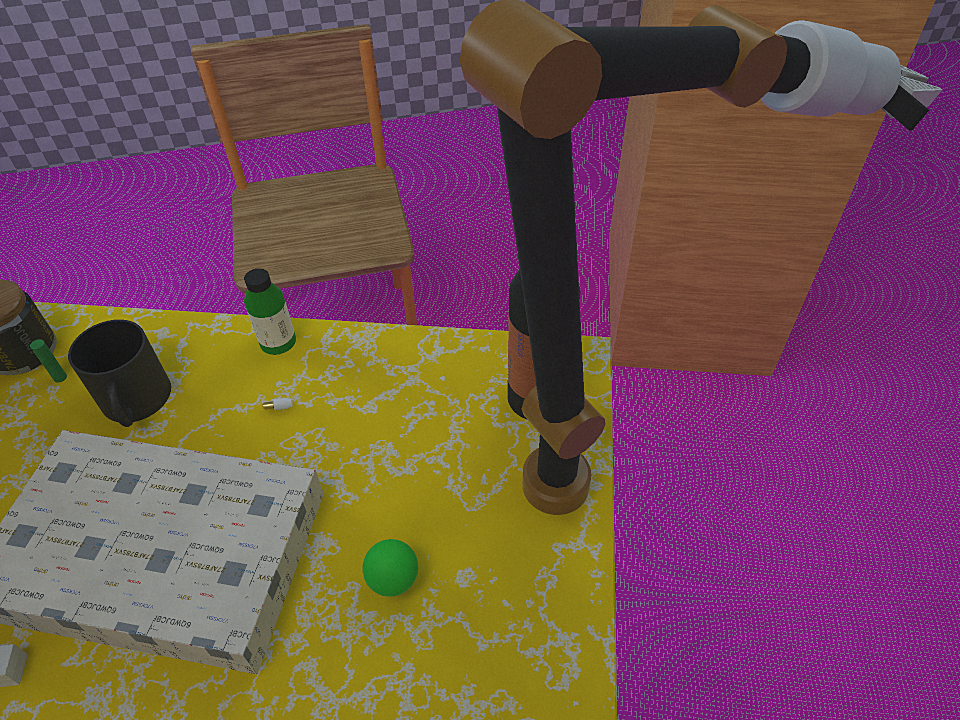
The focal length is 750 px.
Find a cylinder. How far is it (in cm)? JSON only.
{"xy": [48, 360], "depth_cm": 94.3}
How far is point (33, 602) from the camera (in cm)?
72.6
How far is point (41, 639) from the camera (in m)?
0.756
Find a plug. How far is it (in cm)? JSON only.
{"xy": [278, 404], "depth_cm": 92.8}
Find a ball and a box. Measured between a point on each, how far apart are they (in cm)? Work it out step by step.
Ball: at (390, 567), depth ≈ 74.2 cm
Box: at (155, 548), depth ≈ 76.1 cm
Gap in the image plane ≈ 24.0 cm
Depth gap = 76.1 - 74.2 = 1.9 cm
Distance = √(gap in the image plane² + depth gap²) = √(24.0² + 1.9²) = 24.1 cm
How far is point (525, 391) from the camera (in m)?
0.882
